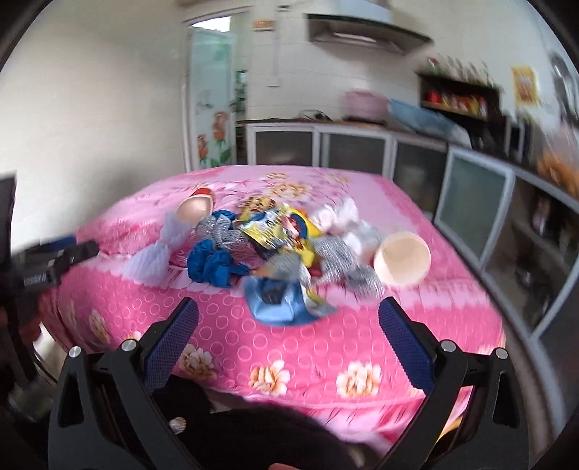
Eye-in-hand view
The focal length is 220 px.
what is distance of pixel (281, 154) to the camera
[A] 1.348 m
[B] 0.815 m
[A] 1.348 m
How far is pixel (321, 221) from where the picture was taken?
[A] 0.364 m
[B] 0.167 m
[A] 0.364 m
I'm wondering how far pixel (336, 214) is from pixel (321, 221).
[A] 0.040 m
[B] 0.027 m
[B] 0.027 m
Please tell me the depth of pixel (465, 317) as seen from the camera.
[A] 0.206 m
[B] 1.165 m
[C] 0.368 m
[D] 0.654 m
[A] 0.206 m
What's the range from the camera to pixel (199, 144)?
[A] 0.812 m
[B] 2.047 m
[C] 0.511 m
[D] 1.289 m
[B] 2.047 m
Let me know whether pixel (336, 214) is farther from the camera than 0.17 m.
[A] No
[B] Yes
[B] Yes
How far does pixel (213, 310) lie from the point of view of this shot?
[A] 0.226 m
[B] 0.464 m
[A] 0.226 m
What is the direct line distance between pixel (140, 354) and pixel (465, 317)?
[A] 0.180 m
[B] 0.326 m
[B] 0.326 m
